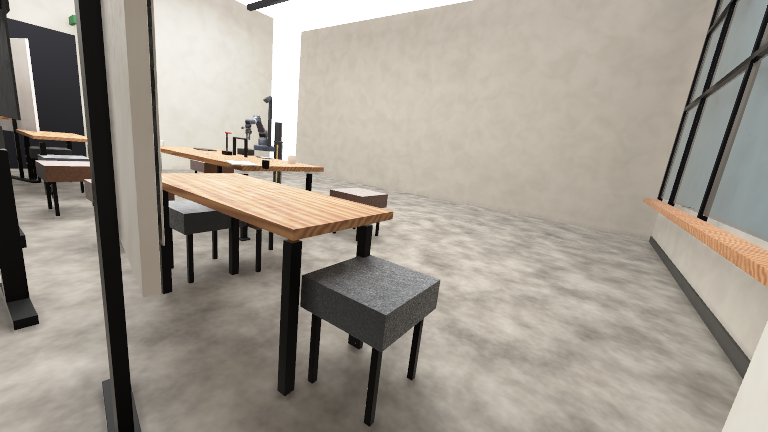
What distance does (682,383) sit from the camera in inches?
63.50

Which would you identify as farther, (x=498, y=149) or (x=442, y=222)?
(x=498, y=149)

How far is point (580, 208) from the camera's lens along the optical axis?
578.6 cm

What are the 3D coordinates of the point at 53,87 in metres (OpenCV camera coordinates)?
(-5.982, -2.326, 5.538)

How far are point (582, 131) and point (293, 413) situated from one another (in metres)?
6.421

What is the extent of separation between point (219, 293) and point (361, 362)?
1.103 metres

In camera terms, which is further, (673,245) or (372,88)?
(372,88)

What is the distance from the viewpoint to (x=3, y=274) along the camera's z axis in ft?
5.084

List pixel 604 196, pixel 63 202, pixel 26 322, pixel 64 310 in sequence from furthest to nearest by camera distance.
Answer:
pixel 604 196, pixel 63 202, pixel 64 310, pixel 26 322

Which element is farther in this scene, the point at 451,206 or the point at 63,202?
the point at 451,206

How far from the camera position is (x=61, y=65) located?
556.1 centimetres

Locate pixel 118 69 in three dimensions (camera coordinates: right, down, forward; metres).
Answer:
(-0.521, -0.287, 0.600)

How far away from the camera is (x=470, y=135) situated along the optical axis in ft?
22.410

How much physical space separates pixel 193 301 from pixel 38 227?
222.0 cm

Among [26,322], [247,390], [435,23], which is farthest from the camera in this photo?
[435,23]

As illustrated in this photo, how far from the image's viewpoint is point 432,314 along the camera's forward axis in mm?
2030

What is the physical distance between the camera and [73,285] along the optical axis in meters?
1.901

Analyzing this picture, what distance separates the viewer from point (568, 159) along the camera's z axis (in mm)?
5809

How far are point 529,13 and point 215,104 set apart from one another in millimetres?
7510

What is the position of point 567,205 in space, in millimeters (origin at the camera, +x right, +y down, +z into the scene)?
(3541, -203, 5903)

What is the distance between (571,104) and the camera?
18.650 feet

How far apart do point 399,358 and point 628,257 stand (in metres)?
3.960

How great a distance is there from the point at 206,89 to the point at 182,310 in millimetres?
7704
